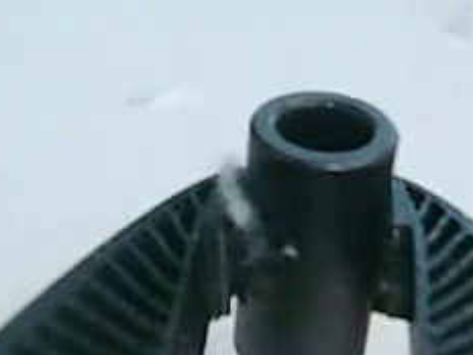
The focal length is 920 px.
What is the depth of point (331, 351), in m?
0.13
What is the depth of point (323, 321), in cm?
12.4
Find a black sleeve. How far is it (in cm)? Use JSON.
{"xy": [314, 254], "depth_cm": 11.9}
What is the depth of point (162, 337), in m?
0.10
